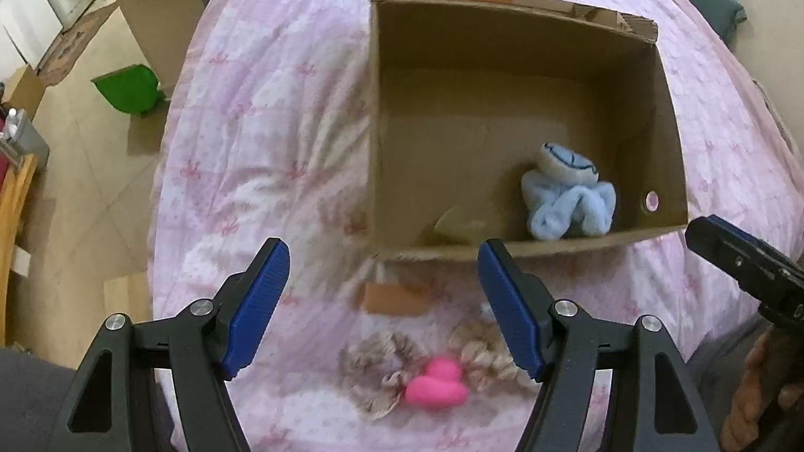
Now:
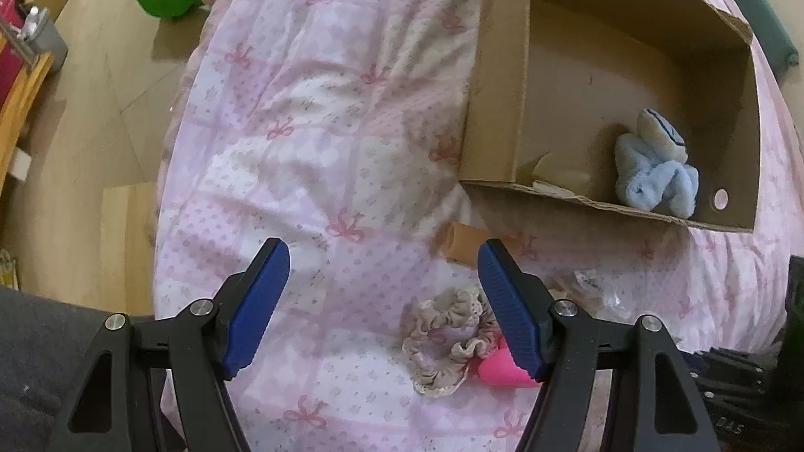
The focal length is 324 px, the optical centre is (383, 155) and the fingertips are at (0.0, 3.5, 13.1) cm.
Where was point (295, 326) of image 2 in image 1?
[262, 374]
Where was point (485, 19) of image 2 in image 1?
[371, 108]
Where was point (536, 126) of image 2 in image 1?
[434, 188]
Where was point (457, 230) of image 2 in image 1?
[369, 289]
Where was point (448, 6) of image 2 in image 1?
[352, 94]
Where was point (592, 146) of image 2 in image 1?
[494, 192]
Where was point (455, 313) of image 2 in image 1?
[374, 353]
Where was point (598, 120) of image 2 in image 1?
[498, 165]
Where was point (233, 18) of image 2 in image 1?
[180, 139]
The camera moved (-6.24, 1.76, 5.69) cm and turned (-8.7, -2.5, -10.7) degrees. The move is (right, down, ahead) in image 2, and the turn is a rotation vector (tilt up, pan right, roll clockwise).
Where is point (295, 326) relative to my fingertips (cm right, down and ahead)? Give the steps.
Same point in image 1: (262, 374)
Lens distortion: too large to triangulate
Depth ≈ 17.6 cm
Right of the camera ≈ -5.4 cm
Down from the camera ≈ 10.6 cm
Offset = (right, down, depth) - fingertips = (-5.4, 10.6, 17.6) - (0.0, 3.5, 13.1) = (-5.4, 7.1, 4.5) cm
If I closed now, would that point be between the fingertips? no
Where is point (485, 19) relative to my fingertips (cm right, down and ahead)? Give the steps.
Same point in image 1: (371, 108)
Lens distortion: too large to triangulate
Depth ≈ 21.9 cm
Right of the camera ≈ 7.6 cm
Down from the camera ≈ -10.2 cm
Offset = (right, down, depth) - fingertips = (7.6, -10.2, 21.9) - (0.0, 3.5, 13.1) = (7.6, -13.7, 8.8) cm
If I closed now, would that point be between the fingertips? no
